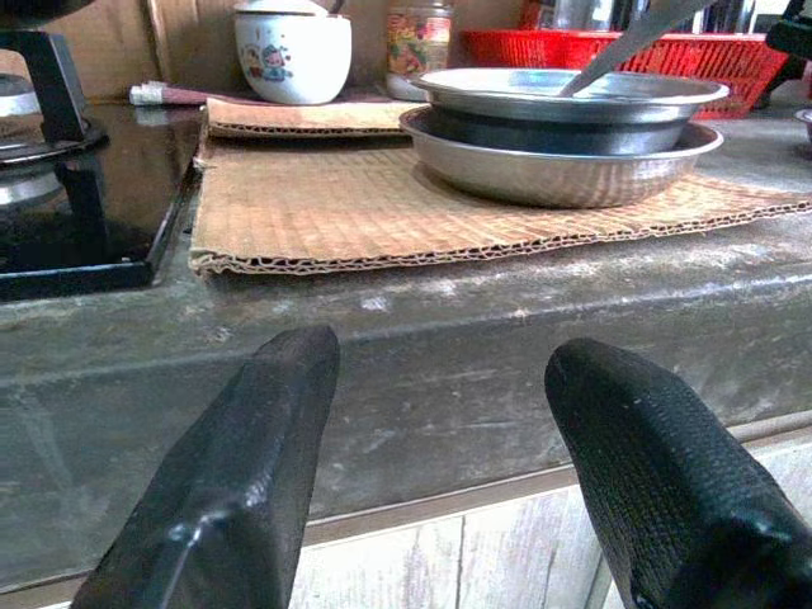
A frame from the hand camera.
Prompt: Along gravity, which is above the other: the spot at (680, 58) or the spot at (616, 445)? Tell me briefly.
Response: The spot at (680, 58) is higher.

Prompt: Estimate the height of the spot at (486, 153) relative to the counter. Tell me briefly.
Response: Its height is 3.1 centimeters.

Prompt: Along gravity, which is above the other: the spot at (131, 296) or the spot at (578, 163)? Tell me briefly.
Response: It's the spot at (578, 163).

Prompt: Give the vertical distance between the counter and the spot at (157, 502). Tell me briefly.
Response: Its height is 3.3 centimeters.

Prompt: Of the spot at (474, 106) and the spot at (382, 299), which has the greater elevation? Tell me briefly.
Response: The spot at (474, 106) is higher.

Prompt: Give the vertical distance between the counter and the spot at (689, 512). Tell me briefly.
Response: Its height is 3.5 centimeters.

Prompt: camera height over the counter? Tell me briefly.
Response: The camera is at 8.3 centimeters.

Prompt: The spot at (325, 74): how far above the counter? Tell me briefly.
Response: It's 2.2 centimeters up.

